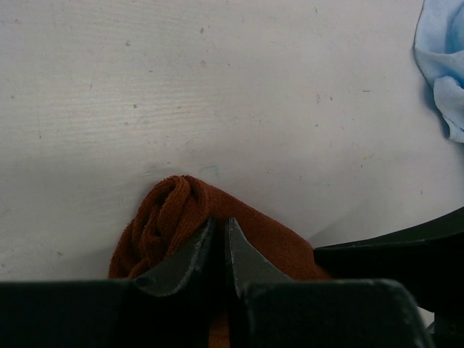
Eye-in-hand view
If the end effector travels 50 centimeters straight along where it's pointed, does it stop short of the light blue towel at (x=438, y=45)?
No
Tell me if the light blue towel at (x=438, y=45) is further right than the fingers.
Yes
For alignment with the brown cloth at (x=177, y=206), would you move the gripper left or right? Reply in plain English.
In this image, the brown cloth at (x=177, y=206) sits on the gripper's left.
